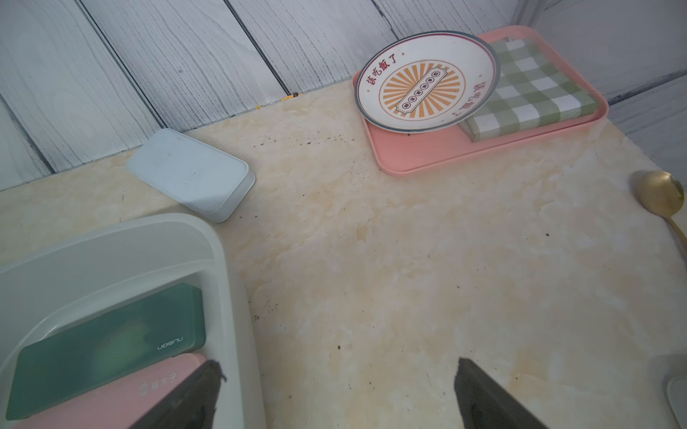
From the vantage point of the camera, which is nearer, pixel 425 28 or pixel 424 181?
pixel 424 181

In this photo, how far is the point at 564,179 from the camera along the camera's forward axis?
290mm

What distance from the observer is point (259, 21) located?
1.144 feet

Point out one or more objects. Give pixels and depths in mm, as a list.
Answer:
- storage box [230, 297]: 192 mm

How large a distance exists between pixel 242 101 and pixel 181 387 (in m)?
0.450

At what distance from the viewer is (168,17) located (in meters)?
0.321

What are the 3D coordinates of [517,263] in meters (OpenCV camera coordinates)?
(0.192, 0.038, 0.258)

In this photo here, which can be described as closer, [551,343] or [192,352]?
[551,343]

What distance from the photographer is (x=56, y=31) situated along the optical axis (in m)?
0.302

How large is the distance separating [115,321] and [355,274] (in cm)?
27.1

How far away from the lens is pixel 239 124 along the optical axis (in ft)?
1.330

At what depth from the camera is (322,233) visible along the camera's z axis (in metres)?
0.304

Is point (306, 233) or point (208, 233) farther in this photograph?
point (306, 233)

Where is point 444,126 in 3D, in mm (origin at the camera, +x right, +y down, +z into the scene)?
(133, -117, 303)

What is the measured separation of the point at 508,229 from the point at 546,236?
38 mm

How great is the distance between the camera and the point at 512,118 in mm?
310

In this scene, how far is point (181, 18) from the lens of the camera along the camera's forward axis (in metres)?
0.326

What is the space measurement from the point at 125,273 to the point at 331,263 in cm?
24.0
